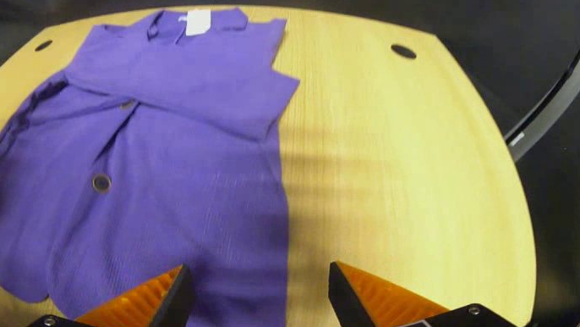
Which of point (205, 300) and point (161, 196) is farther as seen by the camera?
point (161, 196)

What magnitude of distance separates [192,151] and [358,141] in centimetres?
18.4

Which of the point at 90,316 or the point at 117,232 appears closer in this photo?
the point at 90,316

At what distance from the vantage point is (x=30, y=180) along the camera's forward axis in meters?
0.200

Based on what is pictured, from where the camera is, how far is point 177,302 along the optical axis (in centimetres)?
10.9

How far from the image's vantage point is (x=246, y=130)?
10.77 inches

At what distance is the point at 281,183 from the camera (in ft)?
0.849

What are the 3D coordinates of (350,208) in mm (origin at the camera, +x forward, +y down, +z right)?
(254, 49, 59)

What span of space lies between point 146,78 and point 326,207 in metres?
0.284

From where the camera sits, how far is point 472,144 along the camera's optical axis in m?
0.340

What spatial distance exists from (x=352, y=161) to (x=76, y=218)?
28.8cm

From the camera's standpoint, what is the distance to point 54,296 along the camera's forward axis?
0.464 feet

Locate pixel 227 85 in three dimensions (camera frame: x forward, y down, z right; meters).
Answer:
(0.315, -0.108, -0.074)

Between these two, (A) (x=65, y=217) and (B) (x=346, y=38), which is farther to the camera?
(B) (x=346, y=38)

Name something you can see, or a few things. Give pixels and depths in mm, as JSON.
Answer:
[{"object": "table", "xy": [411, 188], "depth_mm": 278}, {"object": "purple button shirt", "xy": [148, 171], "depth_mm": 237}]

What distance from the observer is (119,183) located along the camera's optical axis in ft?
0.733

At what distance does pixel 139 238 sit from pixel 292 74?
308 mm

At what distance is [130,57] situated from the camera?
33.7 centimetres
